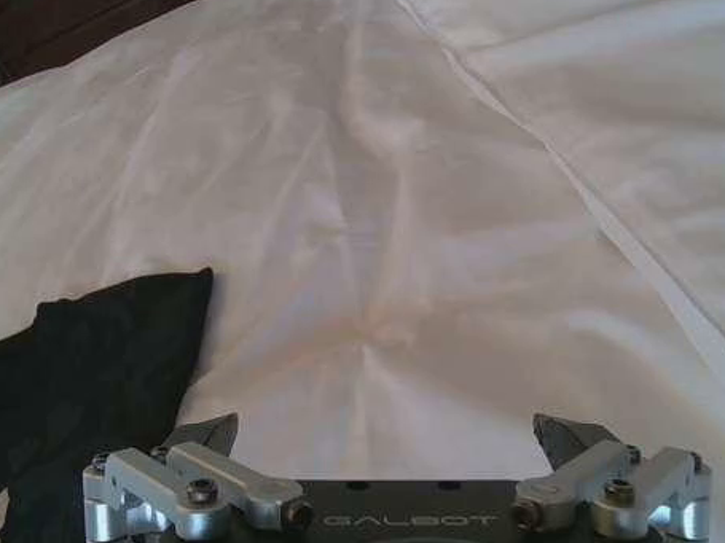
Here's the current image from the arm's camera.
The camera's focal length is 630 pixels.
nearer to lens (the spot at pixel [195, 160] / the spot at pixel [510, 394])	The spot at pixel [510, 394]
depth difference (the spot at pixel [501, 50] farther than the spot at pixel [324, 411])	155 millimeters
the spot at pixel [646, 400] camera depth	279 millimeters
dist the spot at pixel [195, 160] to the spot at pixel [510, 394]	493 millimeters
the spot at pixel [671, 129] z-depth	331 millimeters
